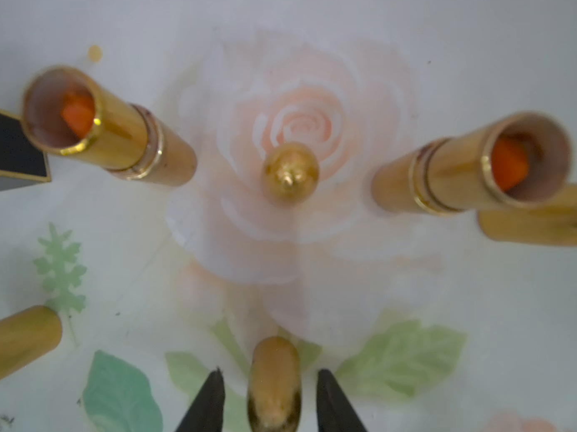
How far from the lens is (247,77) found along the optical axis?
0.362ft

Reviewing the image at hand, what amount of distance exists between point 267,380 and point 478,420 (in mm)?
92

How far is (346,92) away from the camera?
0.366 feet

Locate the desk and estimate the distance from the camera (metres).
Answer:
(309,3), 0.110 metres

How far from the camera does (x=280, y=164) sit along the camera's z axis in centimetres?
7.6

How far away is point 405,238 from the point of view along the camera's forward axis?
11.4cm

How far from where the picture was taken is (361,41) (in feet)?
0.365

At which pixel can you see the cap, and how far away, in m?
[273,392], 0.085 m

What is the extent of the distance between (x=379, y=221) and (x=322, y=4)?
3.20 inches

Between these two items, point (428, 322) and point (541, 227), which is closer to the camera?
point (541, 227)

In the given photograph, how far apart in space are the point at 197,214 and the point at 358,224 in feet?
0.212

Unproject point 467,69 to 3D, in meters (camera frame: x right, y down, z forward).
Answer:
(0.068, -0.052, 0.113)

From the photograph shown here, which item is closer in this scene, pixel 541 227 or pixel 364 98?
pixel 541 227

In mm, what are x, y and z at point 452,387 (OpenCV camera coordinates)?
(65, 64, 116)

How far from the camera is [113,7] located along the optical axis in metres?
0.108

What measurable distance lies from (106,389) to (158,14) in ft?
0.476

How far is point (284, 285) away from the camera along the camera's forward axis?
113mm

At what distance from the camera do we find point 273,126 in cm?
11.1
